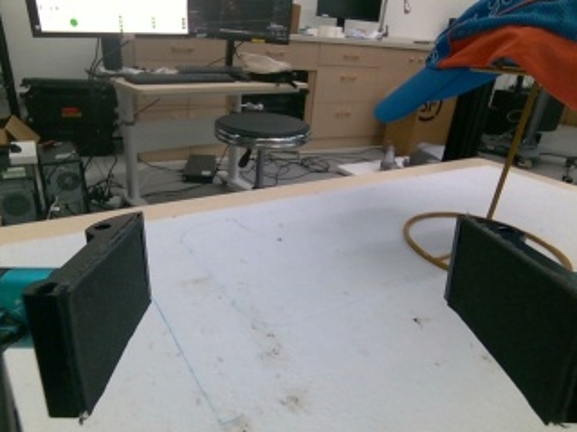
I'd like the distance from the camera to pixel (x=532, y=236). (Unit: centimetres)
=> ~48 cm
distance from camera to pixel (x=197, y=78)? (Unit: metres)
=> ~1.64 m
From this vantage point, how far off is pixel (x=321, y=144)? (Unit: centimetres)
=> ~315 cm
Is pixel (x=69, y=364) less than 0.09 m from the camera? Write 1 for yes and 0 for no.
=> 1
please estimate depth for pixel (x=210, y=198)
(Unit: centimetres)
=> ~49 cm
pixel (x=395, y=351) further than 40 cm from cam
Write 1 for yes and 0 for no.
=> 0
